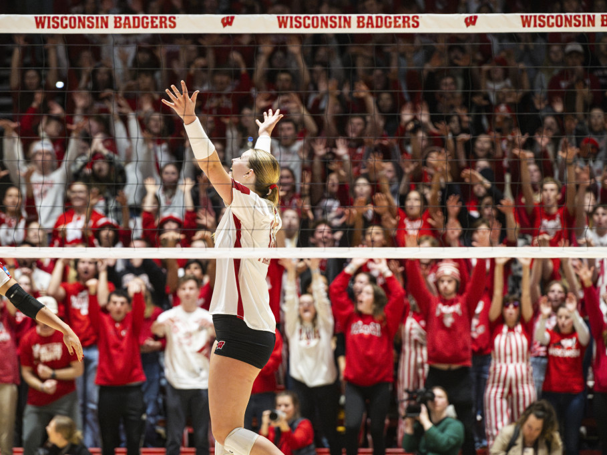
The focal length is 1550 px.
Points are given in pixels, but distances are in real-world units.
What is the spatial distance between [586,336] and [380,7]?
8.39m

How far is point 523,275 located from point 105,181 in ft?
19.0

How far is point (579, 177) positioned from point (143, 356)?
5.88 metres

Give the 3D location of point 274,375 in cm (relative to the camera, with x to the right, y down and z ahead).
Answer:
(-31, 158, 1641)

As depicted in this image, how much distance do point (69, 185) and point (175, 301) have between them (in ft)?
10.5

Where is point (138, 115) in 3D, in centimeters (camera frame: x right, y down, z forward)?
(-228, -156, 2138)

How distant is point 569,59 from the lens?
21.8 m

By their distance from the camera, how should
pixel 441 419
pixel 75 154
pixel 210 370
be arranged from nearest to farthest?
pixel 210 370
pixel 441 419
pixel 75 154

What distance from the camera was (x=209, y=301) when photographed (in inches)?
681

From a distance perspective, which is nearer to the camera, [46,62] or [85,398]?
[85,398]

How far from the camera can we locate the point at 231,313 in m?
9.82

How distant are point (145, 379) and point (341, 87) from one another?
7.21 m

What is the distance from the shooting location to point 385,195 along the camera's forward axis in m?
18.7

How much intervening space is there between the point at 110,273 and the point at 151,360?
1.31 meters

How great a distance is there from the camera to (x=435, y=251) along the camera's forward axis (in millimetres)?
11867

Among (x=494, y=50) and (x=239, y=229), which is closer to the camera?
(x=239, y=229)

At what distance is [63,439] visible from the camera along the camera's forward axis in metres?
15.7

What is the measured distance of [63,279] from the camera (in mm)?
17783

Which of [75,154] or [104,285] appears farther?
[75,154]

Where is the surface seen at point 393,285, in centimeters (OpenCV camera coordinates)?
(96, 62, 1645)

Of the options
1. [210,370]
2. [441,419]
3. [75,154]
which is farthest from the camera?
[75,154]

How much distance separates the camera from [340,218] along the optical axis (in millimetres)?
18890

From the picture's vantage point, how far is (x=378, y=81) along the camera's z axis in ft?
72.0
